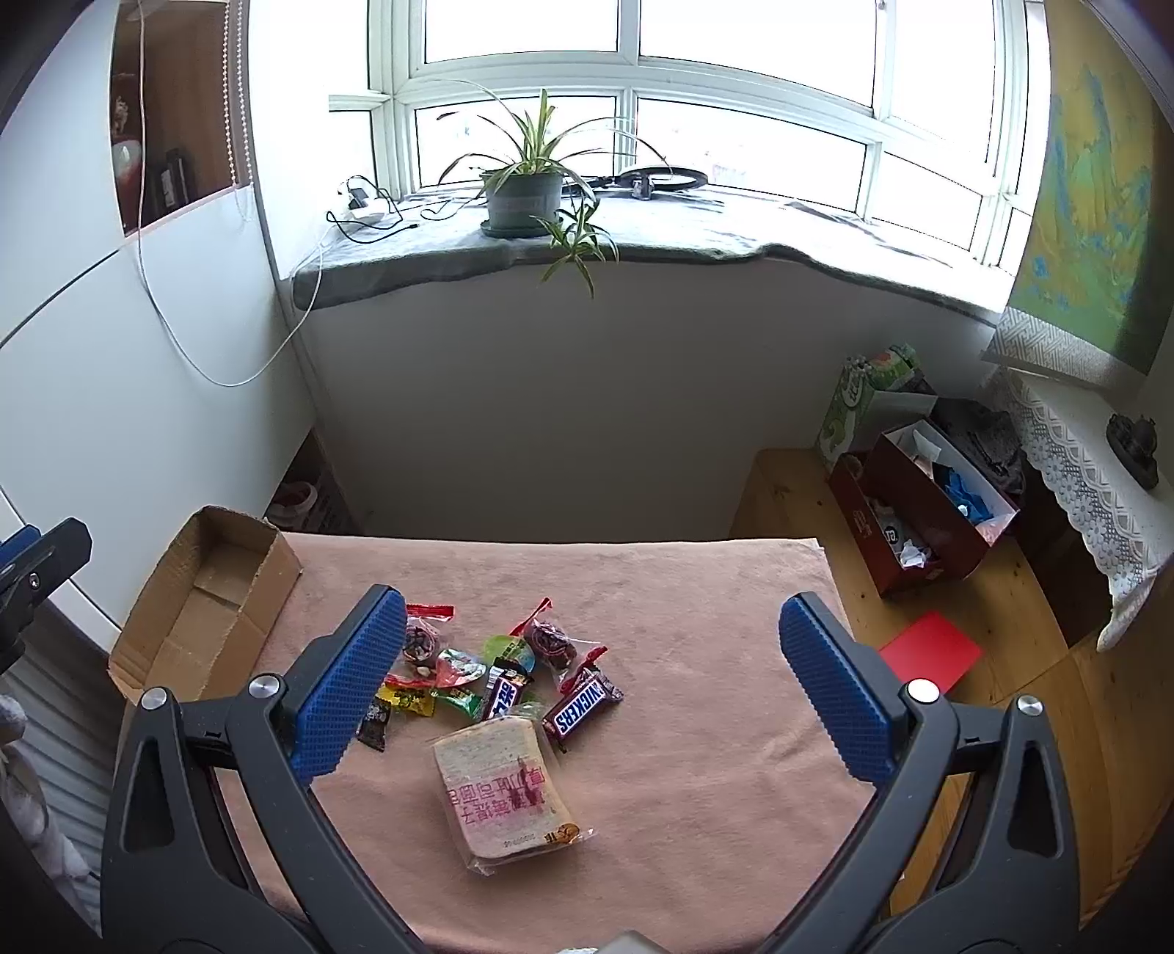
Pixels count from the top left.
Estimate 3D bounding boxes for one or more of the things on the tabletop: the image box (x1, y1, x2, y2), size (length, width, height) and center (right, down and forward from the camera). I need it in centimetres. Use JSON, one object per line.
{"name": "red snack packet", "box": [510, 597, 608, 694], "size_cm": [7.8, 5.1, 3.1], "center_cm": [-2.8, 14.2, 37.8]}

